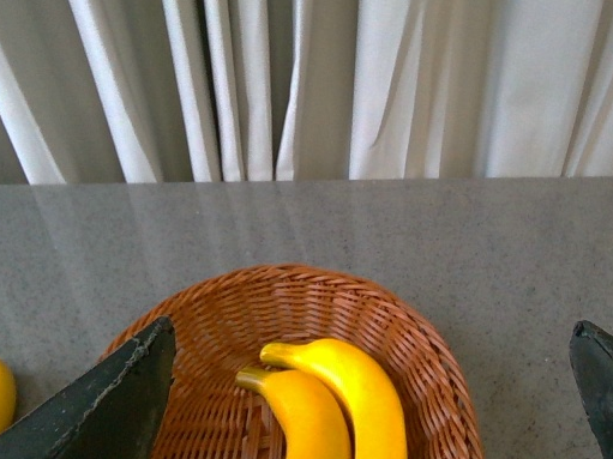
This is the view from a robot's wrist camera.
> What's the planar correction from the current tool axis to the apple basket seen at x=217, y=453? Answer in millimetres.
left 84 millimetres / down 213 millimetres
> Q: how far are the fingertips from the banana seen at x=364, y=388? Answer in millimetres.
219 millimetres
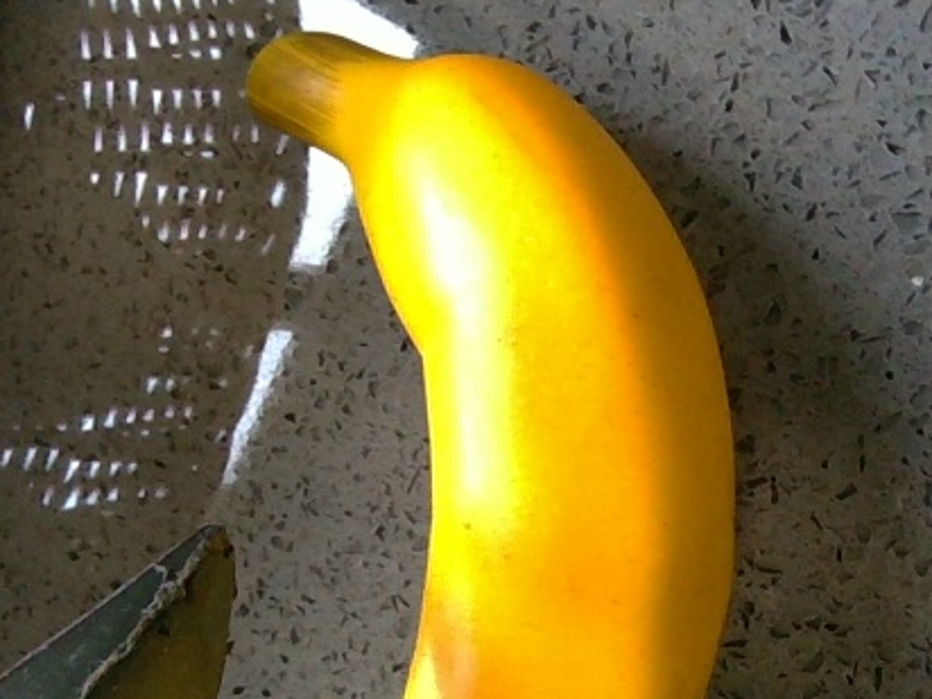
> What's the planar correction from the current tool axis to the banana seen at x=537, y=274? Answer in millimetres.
left 8 millimetres / up 27 millimetres
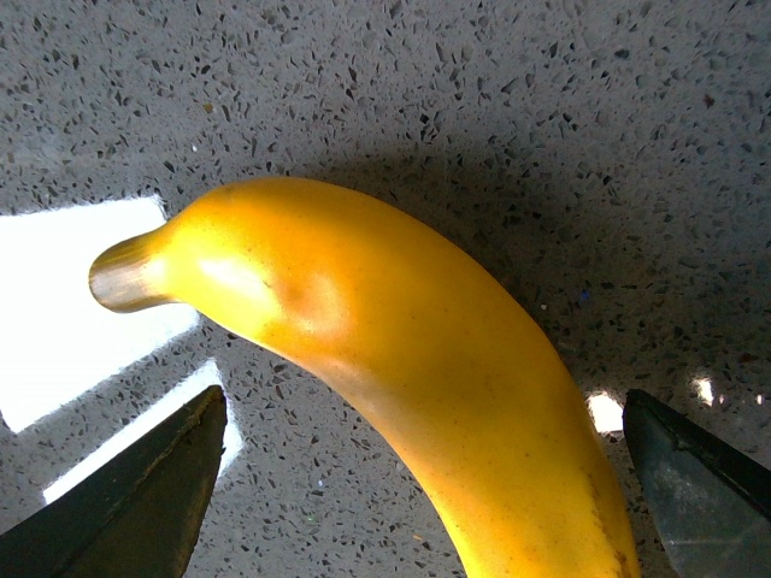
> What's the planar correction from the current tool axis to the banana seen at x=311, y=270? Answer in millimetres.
left 21 millimetres / up 31 millimetres
